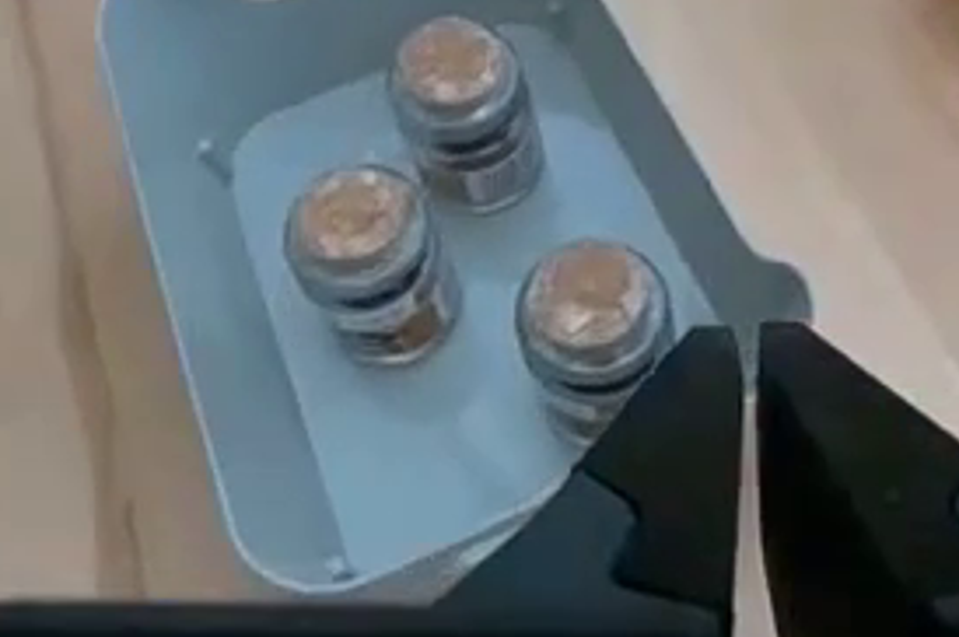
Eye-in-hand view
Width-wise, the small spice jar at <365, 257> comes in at 3.7 centimeters.
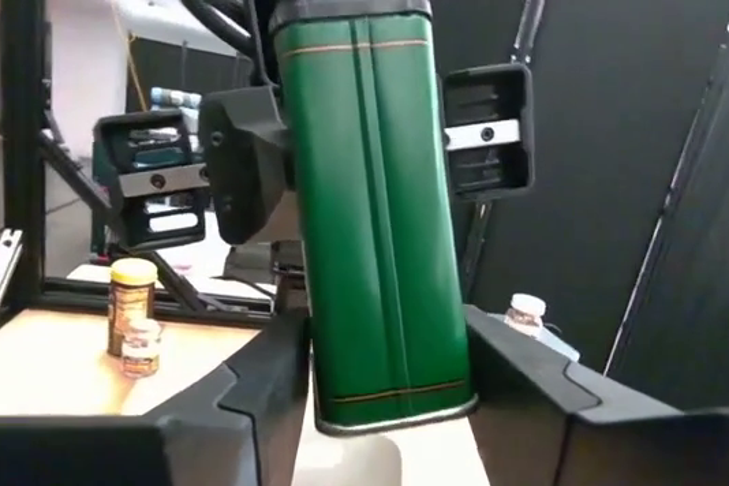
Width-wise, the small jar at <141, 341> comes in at 4.0 centimeters.
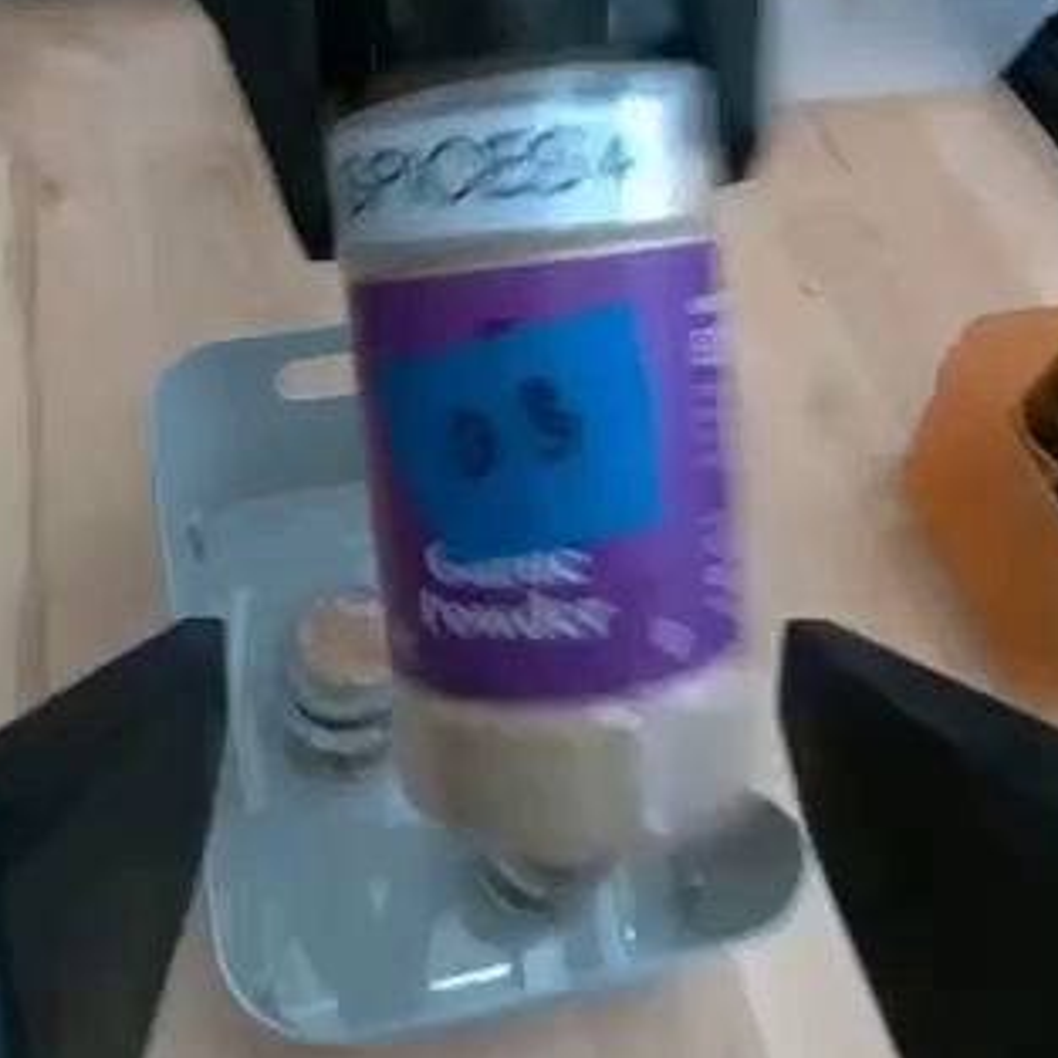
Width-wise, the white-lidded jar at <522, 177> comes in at 4.1 centimeters.
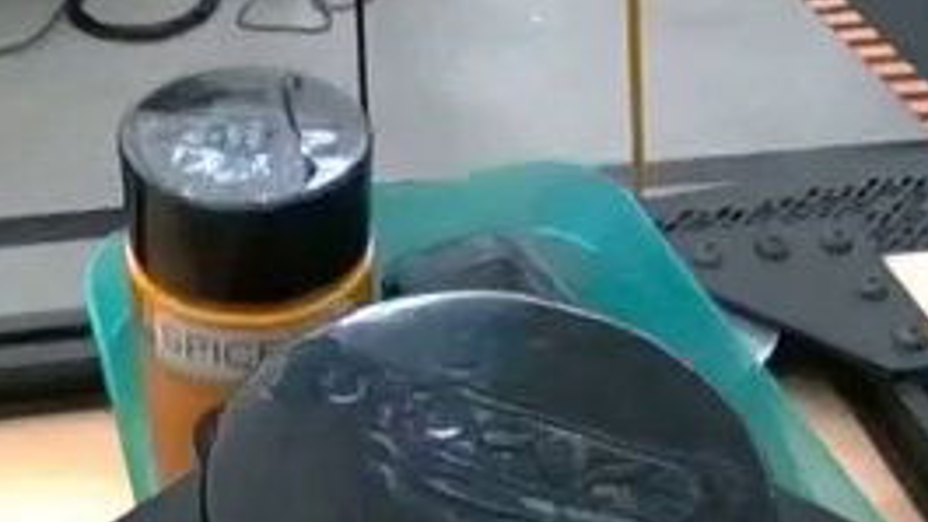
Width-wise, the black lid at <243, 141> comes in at 4.0 centimeters.
